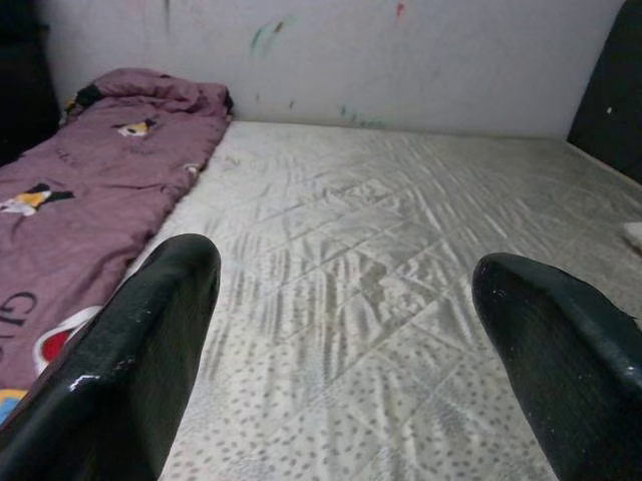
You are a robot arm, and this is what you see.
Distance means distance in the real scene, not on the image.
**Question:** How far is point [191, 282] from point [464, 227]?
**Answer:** 0.89 m

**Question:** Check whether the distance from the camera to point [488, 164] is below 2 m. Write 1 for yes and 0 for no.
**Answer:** 1

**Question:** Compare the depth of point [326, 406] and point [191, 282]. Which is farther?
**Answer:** point [326, 406]

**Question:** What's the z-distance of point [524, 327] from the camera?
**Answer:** 0.08 m

